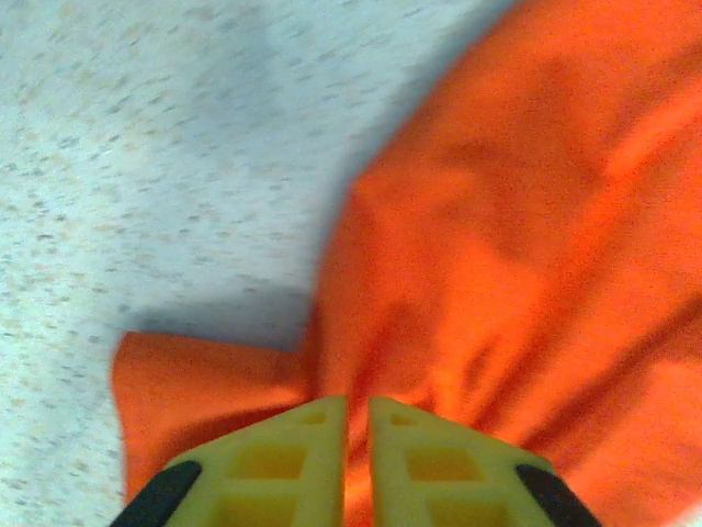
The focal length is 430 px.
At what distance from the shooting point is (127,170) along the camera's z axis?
6.84 inches

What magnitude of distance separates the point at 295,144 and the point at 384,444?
0.139 m

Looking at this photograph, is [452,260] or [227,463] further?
[452,260]

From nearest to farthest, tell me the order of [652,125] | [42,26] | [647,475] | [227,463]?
[227,463], [42,26], [652,125], [647,475]

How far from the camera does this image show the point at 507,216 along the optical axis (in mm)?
181

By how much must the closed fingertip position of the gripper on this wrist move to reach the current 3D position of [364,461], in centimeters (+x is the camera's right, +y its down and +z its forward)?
(0.5, 5.1, 9.0)

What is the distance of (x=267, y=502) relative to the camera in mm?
58

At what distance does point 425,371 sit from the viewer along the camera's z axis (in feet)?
0.586

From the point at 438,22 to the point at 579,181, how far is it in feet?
0.300

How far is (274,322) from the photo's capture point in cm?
18.9

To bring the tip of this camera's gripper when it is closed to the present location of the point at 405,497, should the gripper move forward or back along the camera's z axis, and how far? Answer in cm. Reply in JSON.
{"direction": "back", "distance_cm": 3.8}

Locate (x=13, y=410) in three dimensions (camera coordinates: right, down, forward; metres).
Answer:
(-0.146, 0.064, 0.183)

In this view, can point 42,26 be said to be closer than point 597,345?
Yes

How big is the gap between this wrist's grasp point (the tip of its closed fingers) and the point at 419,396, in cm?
9.3

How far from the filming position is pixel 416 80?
0.181 meters

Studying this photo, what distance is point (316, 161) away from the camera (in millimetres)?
181

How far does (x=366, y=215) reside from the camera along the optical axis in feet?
0.579

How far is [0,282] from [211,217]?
3.56 inches

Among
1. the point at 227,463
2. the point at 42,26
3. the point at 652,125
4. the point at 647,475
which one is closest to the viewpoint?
the point at 227,463

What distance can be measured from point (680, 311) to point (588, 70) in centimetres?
12.4

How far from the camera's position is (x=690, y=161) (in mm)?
197

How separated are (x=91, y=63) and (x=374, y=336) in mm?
157

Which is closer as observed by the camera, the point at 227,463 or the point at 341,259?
the point at 227,463

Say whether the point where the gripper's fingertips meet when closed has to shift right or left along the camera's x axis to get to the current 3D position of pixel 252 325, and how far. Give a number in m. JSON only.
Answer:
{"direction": "left", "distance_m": 0.045}

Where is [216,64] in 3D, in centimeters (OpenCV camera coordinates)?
(-5.4, -8.0, 17.2)

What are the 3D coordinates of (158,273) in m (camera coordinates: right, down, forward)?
(-0.082, 0.005, 0.181)

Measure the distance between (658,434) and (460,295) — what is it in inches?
5.32
